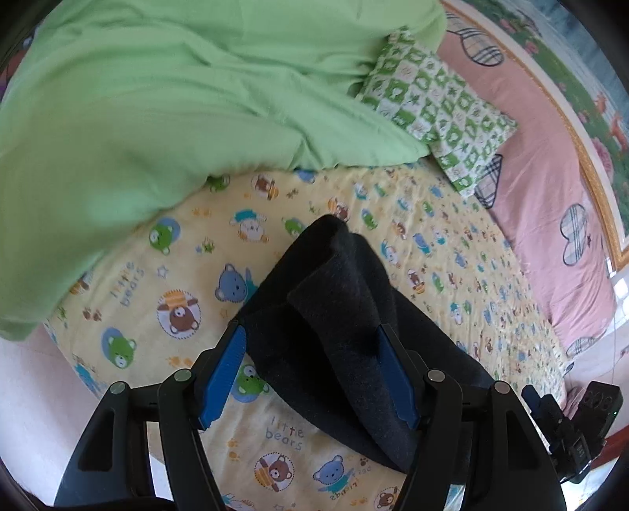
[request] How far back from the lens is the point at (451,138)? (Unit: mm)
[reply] ~370 mm.
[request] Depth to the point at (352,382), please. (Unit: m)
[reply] ~0.118 m.
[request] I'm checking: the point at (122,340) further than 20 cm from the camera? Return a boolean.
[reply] False
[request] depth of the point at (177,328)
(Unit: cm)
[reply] ~13.6 cm.
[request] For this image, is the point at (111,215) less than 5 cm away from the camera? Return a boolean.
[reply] False
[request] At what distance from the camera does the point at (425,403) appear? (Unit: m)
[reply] ~0.064 m.
